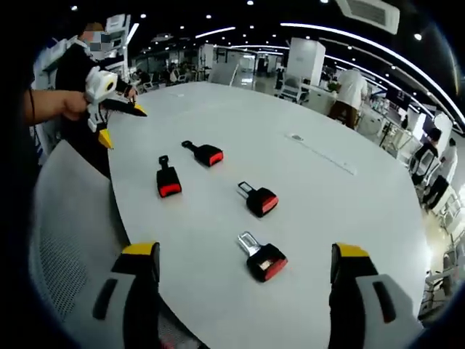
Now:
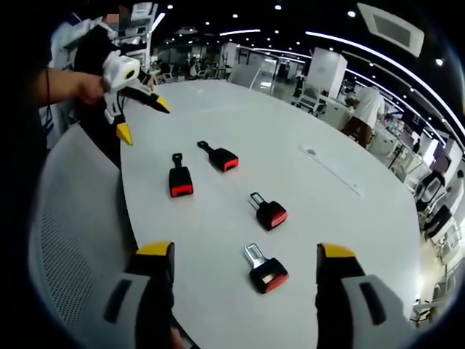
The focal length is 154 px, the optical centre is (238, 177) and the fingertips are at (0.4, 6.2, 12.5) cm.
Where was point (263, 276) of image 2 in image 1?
[260, 263]
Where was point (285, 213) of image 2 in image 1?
[275, 198]
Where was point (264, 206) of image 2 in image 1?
[253, 193]
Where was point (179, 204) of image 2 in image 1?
[169, 204]
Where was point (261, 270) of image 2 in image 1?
[257, 257]
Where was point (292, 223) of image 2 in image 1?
[283, 207]
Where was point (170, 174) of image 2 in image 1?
[157, 176]
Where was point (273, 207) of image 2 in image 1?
[262, 194]
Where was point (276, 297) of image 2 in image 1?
[276, 283]
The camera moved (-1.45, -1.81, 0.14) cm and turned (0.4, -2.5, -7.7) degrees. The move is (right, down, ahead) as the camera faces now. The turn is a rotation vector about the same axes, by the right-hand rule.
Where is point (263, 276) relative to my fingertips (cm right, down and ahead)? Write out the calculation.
Match in image 1: (260, 263)
Lens distortion: too large to triangulate
Depth ≈ 18.6 cm
Right of the camera ≈ 3.6 cm
Down from the camera ≈ 14.3 cm
Offset = (right, down, depth) - fingertips = (3.6, 14.3, 18.6) - (0.4, 6.2, 12.5) = (3.2, 8.1, 6.1) cm
Would closing now pinch that exact spot? no
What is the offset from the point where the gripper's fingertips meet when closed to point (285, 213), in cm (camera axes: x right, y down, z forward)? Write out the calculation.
Match in image 1: (275, 198)
Lens distortion: small
With the camera's turn undone = (275, 198) rotated by (-0.4, 2.5, 7.7) degrees = (279, 205)
Disparity in y = 205 - 213 = -8 px, too small to triangulate
Depth ≈ 27.9 cm
Right of the camera ≈ 9.0 cm
Down from the camera ≈ 6.8 cm
Offset = (right, down, depth) - fingertips = (9.0, 6.8, 27.9) - (0.4, 6.2, 12.5) = (8.6, 0.6, 15.4) cm
Would closing now pinch that exact spot? no
